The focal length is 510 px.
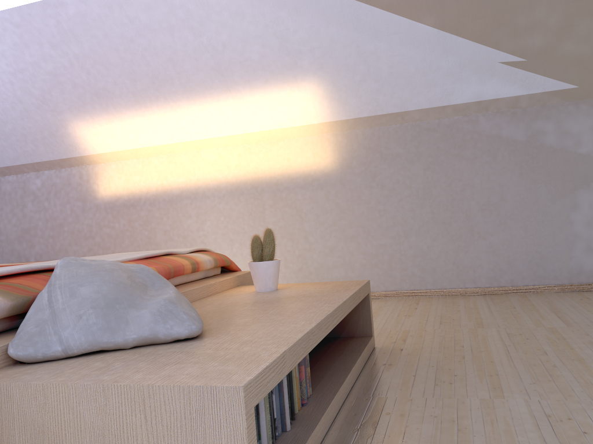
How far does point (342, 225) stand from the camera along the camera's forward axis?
379 centimetres

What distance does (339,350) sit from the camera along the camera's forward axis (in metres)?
2.09

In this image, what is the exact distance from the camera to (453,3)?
3025mm

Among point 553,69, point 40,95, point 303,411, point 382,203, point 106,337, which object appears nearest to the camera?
point 106,337

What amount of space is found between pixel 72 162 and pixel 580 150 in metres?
3.93

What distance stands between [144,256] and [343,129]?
81.2 inches

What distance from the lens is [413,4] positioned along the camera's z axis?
3063 millimetres

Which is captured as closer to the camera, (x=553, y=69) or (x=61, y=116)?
(x=553, y=69)

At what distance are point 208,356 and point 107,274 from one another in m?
0.49

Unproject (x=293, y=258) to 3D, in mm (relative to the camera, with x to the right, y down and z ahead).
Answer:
(-20, 275, 3900)

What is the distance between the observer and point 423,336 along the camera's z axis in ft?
8.07

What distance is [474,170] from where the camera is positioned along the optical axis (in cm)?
352

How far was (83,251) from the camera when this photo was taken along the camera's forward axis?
4.44 m

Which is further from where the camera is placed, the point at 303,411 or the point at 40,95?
the point at 40,95

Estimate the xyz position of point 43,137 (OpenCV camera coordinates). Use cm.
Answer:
(-210, -71, 427)

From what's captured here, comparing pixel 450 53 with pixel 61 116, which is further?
pixel 61 116

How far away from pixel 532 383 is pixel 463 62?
7.32 feet

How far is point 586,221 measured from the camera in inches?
131

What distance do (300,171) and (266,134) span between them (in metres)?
0.39

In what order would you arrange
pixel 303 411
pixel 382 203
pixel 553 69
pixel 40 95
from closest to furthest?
pixel 303 411 < pixel 553 69 < pixel 382 203 < pixel 40 95

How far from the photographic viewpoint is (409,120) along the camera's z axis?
11.9 ft

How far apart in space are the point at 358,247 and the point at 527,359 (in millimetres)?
1890

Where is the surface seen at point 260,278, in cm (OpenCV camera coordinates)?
(-15, 24, 220)
